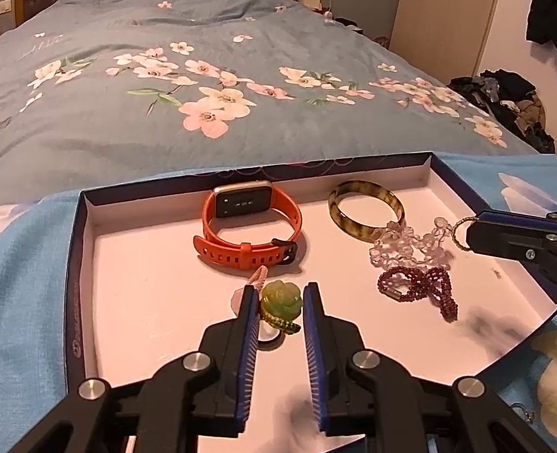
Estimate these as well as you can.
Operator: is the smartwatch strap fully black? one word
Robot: No
Operator: Along the viewing direction, how far away is the shallow white tray near (139, 270) in inches? No need to be exact.
Robot: 8
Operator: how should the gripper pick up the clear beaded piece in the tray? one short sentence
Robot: Grip it gently and lift slowly so the beads don't snag or break.
Operator: Which one is more in the foreground, the point near (278, 301) or the orange watch near (252, 227)?
Robot: point near (278, 301)
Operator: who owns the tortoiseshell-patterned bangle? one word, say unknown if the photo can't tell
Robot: Unknown
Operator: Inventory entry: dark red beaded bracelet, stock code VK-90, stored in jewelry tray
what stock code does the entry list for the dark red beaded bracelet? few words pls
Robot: Stock code VK-90
Operator: Give an estimate of the distance between the orange watch near (252, 227) and the shallow white tray near (139, 270). [inches] No need to be exact.
Robot: 3
